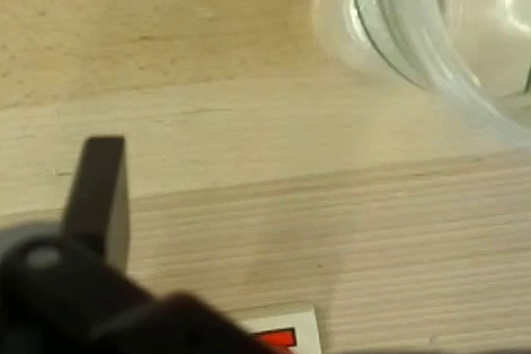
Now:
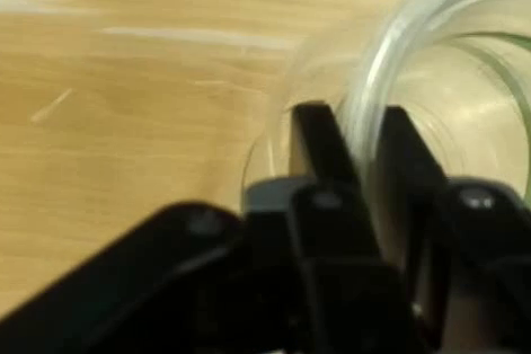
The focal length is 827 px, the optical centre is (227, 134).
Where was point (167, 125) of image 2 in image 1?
out of view
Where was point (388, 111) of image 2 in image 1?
moved
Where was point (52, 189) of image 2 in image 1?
out of view
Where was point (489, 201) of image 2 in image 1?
on the gripper
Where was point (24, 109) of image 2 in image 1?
out of view
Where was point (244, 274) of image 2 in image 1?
on the gripper
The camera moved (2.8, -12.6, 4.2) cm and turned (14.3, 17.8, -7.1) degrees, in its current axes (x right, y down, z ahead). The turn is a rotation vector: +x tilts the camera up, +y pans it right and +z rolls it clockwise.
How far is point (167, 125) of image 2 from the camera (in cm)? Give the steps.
Same point in image 1: out of view, so can't triangulate
Depth by eye ≈ 29.8 cm
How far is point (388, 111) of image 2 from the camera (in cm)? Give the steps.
Same point in image 1: it moved, so can't triangulate
Depth by eye ≈ 16.5 cm
